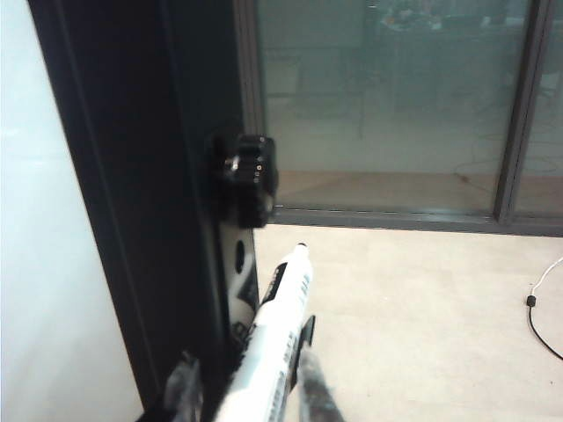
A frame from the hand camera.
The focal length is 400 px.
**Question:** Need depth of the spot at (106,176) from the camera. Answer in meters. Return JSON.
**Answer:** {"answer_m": 0.085}

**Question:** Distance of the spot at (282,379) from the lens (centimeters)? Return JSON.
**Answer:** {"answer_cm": 9.9}

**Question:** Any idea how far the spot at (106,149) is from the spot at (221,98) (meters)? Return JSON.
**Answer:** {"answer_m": 0.026}

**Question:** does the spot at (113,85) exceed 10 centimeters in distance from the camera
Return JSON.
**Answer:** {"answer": false}

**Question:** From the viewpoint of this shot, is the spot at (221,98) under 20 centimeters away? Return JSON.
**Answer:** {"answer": true}

